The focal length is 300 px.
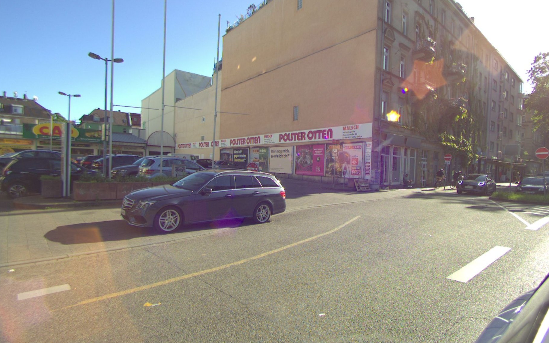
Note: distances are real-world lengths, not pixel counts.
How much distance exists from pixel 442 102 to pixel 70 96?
33723mm

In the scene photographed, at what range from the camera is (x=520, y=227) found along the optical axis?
8.39 metres

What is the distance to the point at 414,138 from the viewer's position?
2524 centimetres

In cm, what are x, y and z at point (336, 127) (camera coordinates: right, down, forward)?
(493, -340, 2380)

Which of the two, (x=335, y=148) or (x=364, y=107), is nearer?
(x=335, y=148)

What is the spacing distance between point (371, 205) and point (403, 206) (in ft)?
4.34

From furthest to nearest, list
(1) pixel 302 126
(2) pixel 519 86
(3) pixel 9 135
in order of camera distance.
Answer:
(2) pixel 519 86
(3) pixel 9 135
(1) pixel 302 126

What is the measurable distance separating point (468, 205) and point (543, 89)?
45935 millimetres

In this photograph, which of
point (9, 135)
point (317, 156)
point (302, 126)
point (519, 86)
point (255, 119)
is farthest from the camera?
point (519, 86)

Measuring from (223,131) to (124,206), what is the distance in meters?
33.4

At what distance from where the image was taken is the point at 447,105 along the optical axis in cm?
2981

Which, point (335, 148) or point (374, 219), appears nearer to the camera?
point (374, 219)

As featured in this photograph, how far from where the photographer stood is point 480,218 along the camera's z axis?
9.94m

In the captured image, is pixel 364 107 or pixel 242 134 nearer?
pixel 364 107

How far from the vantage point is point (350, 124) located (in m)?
22.7

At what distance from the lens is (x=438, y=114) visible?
28.5m

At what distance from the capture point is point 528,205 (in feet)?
45.7

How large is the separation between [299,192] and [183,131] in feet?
137

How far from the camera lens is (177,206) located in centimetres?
715

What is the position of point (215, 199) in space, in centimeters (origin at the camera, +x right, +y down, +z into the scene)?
(-158, 72, 785)

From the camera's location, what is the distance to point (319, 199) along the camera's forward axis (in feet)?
47.5

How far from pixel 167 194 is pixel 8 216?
4249 millimetres

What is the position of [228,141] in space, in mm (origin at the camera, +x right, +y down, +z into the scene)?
(-5934, -3791, 38547)
